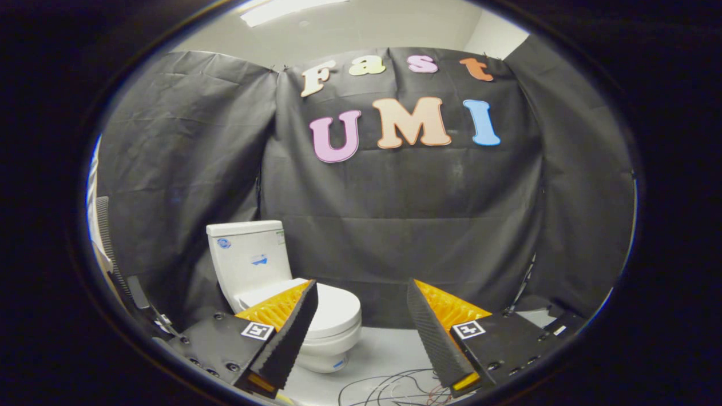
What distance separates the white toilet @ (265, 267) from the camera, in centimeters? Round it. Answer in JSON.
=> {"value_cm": 66}
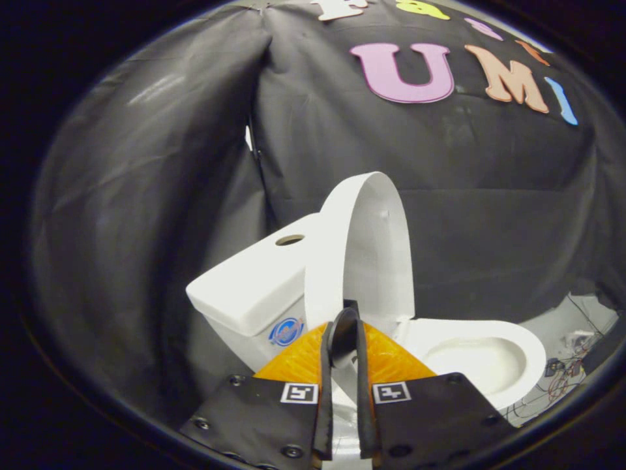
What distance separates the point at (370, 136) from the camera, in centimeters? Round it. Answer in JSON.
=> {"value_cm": 54}
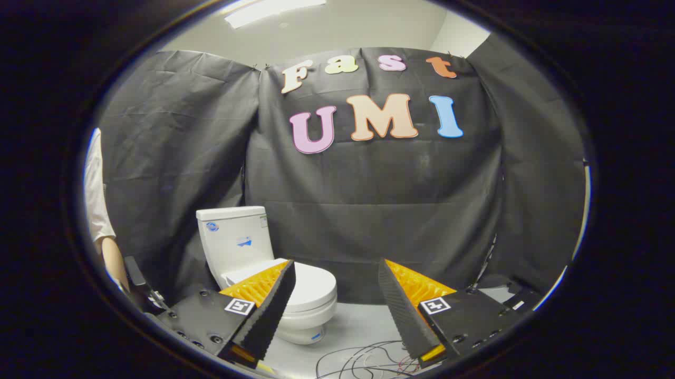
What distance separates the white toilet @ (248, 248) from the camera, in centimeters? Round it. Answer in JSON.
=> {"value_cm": 67}
